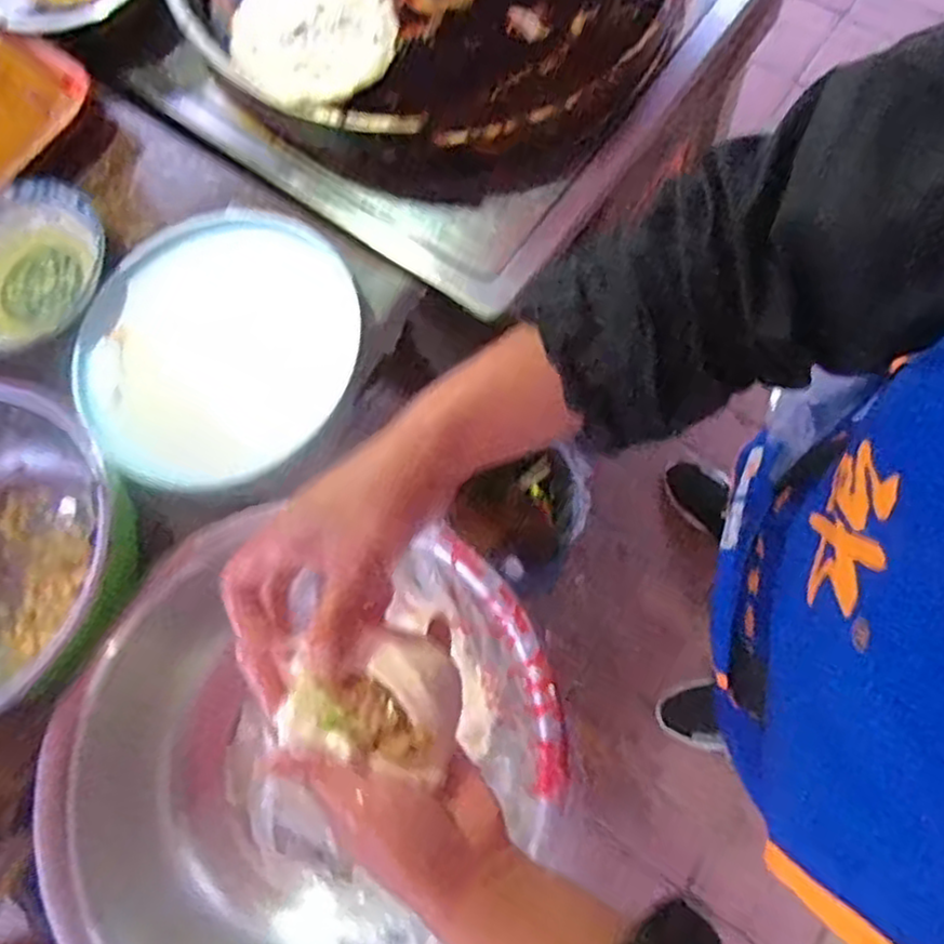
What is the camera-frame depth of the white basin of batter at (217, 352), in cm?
70.3
